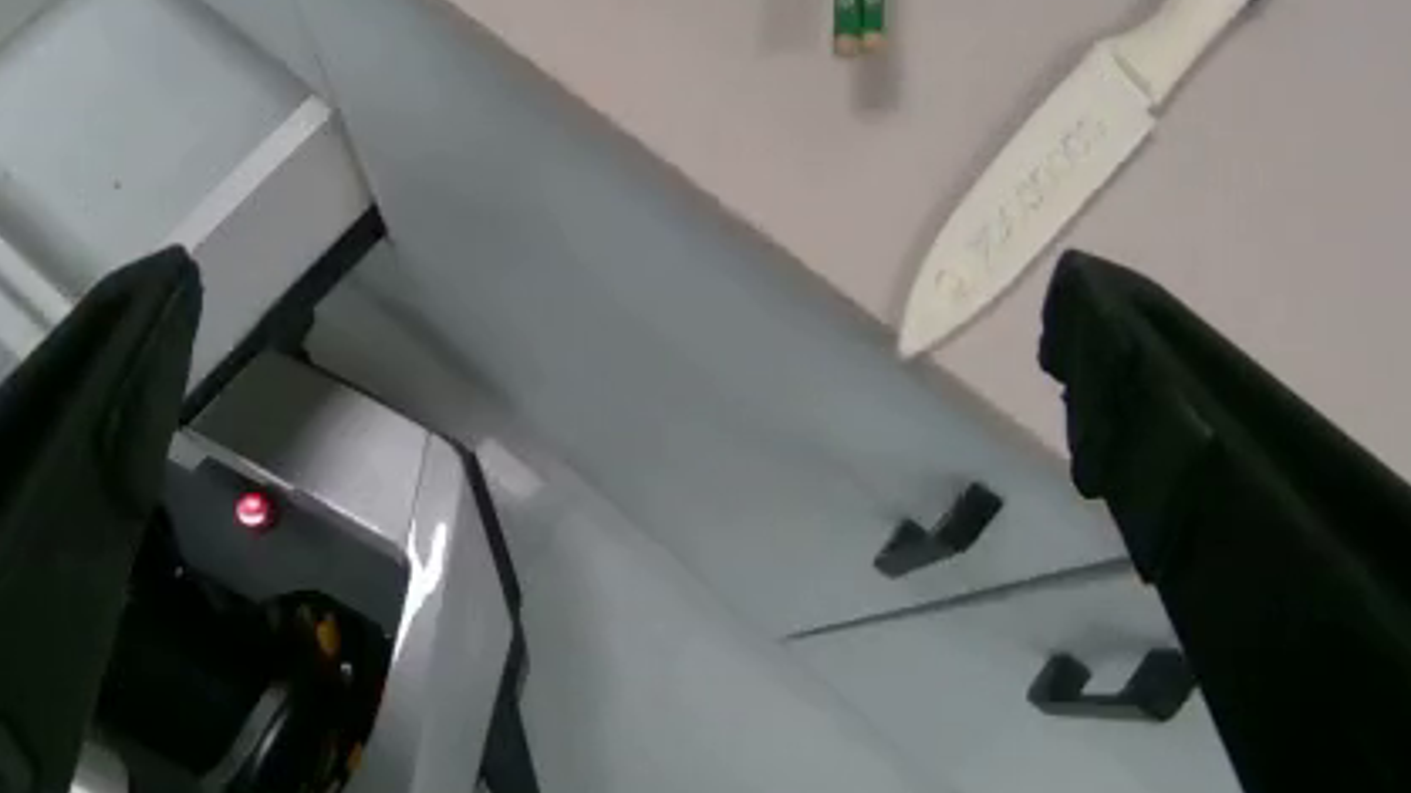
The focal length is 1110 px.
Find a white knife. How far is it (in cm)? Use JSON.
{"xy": [1078, 140], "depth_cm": 30.7}
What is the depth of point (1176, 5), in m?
0.314
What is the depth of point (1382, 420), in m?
0.287
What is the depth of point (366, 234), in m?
0.758
